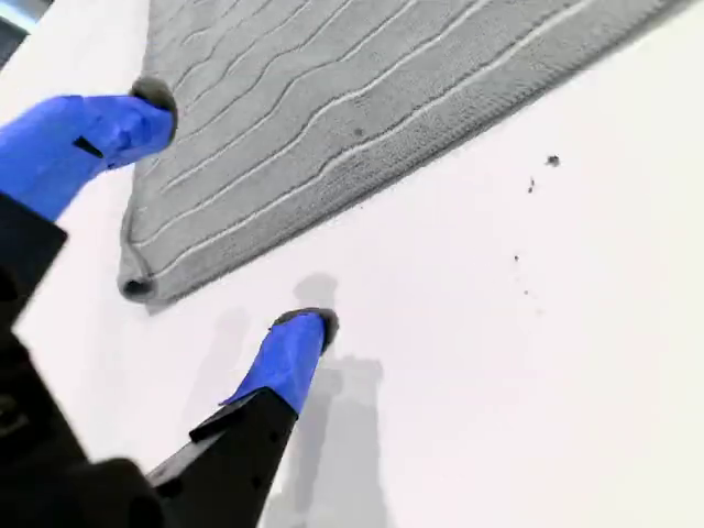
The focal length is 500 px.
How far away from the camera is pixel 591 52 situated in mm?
132

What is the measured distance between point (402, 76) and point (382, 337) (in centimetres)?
8.8

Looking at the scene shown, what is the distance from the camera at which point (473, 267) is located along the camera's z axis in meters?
0.136

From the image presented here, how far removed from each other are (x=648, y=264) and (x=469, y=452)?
60 mm

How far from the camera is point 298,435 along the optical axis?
0.156 meters

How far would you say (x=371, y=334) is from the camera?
15.0cm

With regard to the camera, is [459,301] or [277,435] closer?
[277,435]

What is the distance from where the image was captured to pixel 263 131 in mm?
211

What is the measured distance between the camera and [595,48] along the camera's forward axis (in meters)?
0.131

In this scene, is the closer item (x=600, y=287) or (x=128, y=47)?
(x=600, y=287)

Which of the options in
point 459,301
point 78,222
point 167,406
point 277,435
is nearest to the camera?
point 277,435

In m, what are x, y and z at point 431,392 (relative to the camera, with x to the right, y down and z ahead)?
(0.020, 0.034, 0.133)

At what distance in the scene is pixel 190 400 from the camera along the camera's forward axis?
0.192 meters

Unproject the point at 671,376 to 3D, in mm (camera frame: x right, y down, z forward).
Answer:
(64, 23, 101)

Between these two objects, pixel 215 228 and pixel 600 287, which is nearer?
pixel 600 287

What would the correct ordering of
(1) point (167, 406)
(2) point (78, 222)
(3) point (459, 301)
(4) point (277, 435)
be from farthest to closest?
(2) point (78, 222) > (1) point (167, 406) > (3) point (459, 301) > (4) point (277, 435)

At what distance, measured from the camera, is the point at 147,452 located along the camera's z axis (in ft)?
0.651

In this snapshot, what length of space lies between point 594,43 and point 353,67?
84 mm

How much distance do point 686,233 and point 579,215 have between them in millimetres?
23

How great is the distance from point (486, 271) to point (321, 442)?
2.80 inches

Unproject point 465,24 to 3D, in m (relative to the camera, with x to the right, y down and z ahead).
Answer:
(0.034, -0.075, 0.157)

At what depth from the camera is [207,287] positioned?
20.8cm

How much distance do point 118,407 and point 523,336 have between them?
181 millimetres
